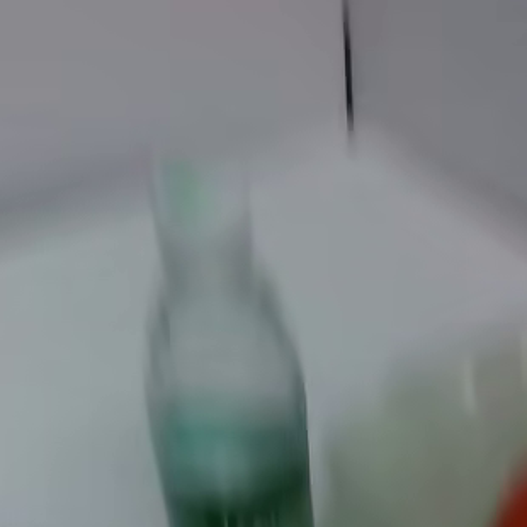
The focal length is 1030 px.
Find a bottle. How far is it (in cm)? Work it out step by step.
Pixel: (225, 376)
Endpoints: (148, 377), (299, 368)
Span in the image = √((299 − 148)² + (377 − 368)²) = 151 px
True span ≈ 5.6 cm
Depth = focal length × true span ÷ span in the image = 1030 × 5.6 ÷ 151 = 38.2 cm
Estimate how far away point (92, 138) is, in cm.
79.5
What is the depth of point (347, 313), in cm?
58.7
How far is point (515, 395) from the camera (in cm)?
45.9
